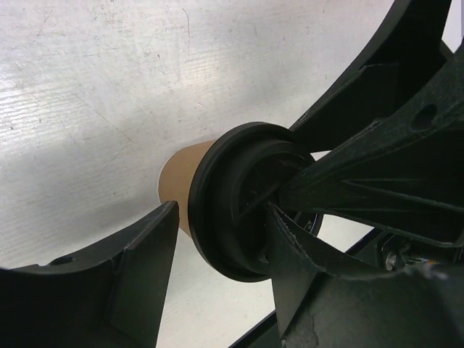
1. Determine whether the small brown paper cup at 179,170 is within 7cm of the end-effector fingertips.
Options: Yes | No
Yes
